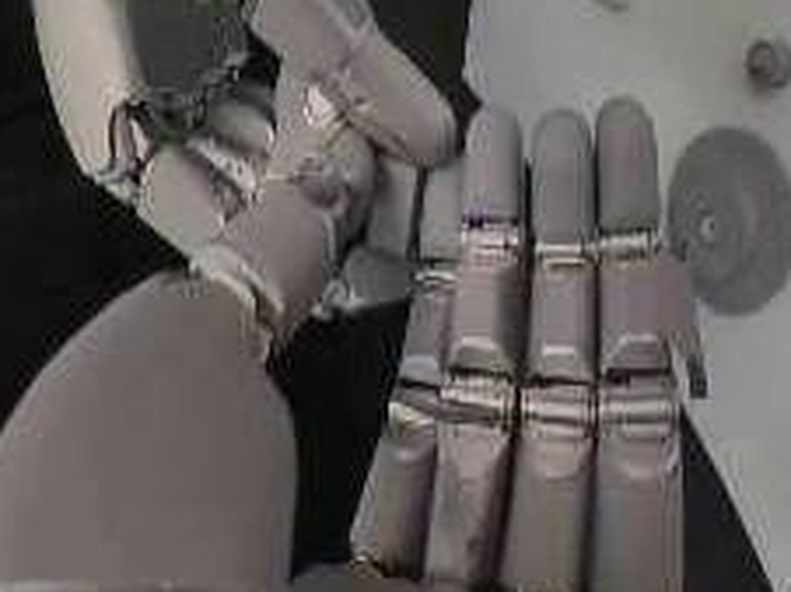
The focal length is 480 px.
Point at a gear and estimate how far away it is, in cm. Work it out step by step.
Pixel: (733, 208)
Opposite edges: (733, 127), (733, 313)
Size in pixels = 313 - 127 = 186 px
True size ~ 5.7 cm
Depth = focal length * true size / size in pixels = 480 * 5.7 / 186 = 14.7 cm
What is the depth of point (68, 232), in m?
0.871
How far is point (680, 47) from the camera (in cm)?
16.0
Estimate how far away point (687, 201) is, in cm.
15.8
